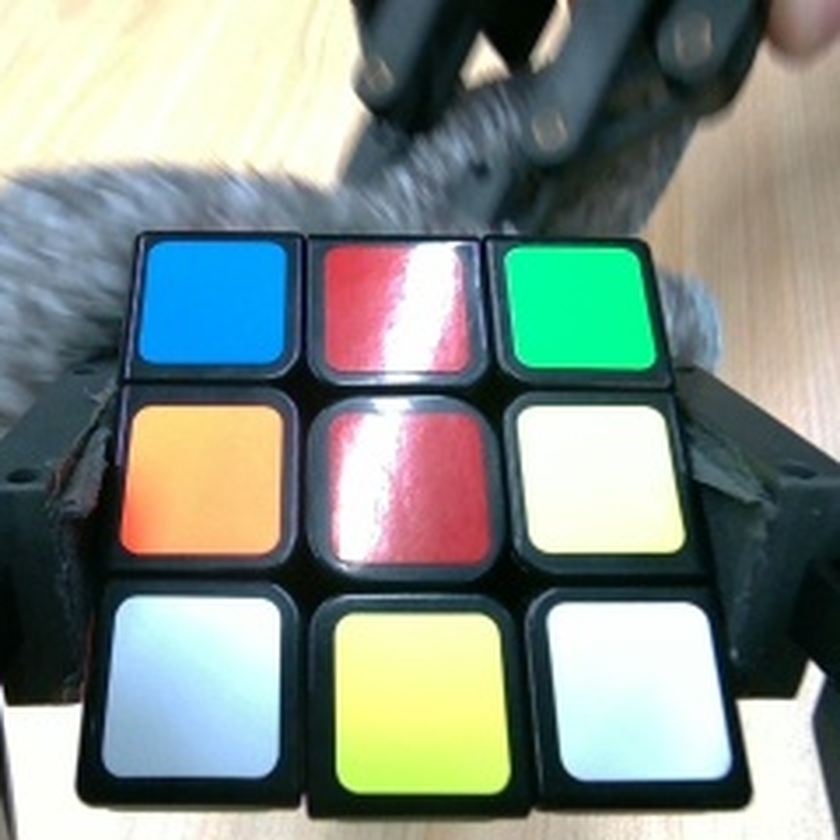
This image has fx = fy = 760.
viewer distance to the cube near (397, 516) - 0.081 m
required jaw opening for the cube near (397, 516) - 0.020 m
